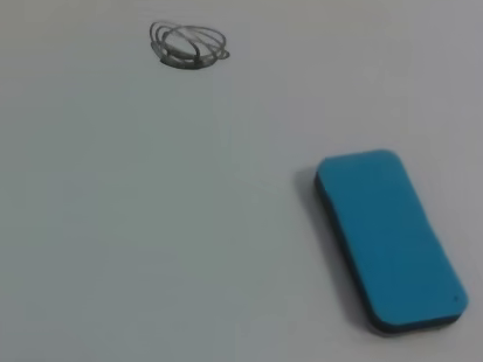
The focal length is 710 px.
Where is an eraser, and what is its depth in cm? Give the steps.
Position in the image: (391, 239)
Opposite edges: (356, 152), (425, 328)
Apparent size = √((425 - 356)² + (328 - 152)²) = 189 px
Physical size ≈ 13.0 cm
Distance from the camera = focal length · physical size / apparent size = 710 · 13.0 / 189 = 48.8 cm
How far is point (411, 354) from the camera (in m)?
0.440
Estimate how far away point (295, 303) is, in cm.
46.1
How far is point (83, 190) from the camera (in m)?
0.509
